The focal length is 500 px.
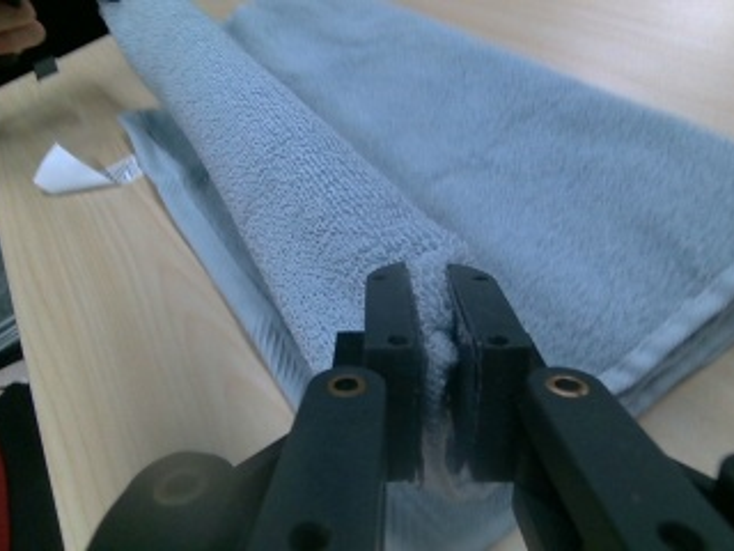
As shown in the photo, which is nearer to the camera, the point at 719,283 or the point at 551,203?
the point at 719,283

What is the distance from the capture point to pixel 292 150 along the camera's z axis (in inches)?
6.88

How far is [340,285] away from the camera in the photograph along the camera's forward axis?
129 millimetres

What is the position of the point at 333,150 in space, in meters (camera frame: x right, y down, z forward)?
(-0.011, -0.043, 0.173)

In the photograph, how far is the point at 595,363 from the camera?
13.6cm

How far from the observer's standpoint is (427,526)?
123 millimetres

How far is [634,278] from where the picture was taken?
158 millimetres

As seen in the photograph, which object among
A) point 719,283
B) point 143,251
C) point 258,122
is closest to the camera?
point 719,283

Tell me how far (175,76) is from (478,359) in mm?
217

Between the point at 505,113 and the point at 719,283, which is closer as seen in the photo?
the point at 719,283

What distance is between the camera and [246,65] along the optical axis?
22.3 centimetres

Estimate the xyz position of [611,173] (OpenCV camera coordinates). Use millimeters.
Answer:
(94, -39, 188)

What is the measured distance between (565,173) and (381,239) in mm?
105

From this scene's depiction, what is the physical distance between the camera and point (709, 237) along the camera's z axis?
154 millimetres

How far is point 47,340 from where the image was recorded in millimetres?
242

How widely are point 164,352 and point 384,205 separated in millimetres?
131

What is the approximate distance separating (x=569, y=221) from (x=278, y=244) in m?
0.107
